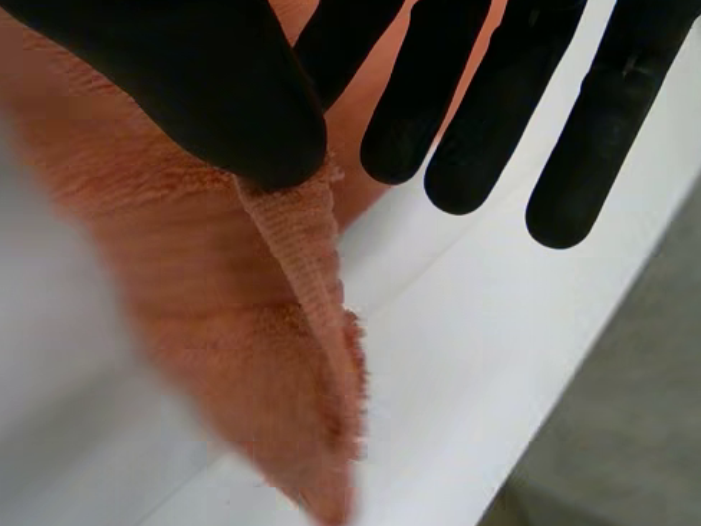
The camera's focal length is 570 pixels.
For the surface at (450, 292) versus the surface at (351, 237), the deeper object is the surface at (450, 292).
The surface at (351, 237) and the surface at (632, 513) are 114.1 centimeters apart.
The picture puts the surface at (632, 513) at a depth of 110.7 centimeters.
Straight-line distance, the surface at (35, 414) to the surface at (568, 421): 108.1 centimeters.
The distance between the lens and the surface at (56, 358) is 17.8 centimeters.
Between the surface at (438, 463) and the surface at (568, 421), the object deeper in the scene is the surface at (568, 421).
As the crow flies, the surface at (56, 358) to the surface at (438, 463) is 17.9 centimeters.
